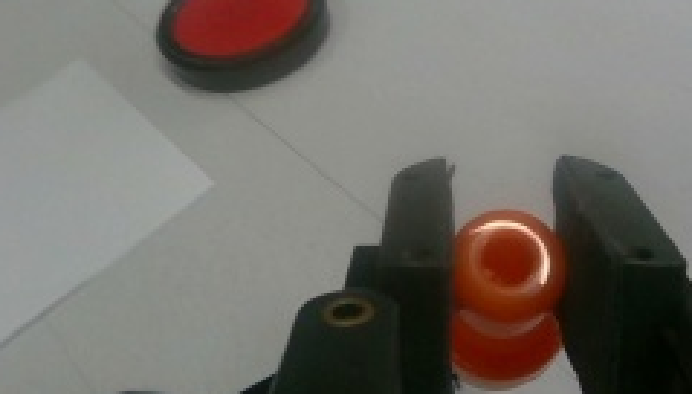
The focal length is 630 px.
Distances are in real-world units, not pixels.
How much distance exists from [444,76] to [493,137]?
0.117 ft

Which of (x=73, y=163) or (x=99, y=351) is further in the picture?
(x=73, y=163)

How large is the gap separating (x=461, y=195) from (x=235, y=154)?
8.3 centimetres

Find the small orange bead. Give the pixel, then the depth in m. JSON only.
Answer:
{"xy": [505, 265], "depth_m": 0.092}

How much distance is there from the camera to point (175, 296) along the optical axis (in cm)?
20.0

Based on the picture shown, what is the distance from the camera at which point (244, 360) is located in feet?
0.597

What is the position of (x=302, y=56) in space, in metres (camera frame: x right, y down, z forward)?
(-0.016, -0.055, 0.250)

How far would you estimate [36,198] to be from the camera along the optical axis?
239 mm

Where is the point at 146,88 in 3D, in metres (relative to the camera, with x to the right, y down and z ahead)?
(-0.078, -0.043, 0.263)

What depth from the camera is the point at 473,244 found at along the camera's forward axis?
92 mm

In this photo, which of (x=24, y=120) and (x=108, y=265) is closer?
(x=108, y=265)

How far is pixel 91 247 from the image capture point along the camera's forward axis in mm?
219

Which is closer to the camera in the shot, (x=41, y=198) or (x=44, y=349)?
(x=44, y=349)

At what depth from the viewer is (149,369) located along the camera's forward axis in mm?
187

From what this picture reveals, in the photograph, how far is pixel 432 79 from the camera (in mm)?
232

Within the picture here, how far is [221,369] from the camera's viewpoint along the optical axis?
0.597ft

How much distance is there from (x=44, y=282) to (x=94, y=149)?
5.6 centimetres

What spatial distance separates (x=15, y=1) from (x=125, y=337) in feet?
0.677
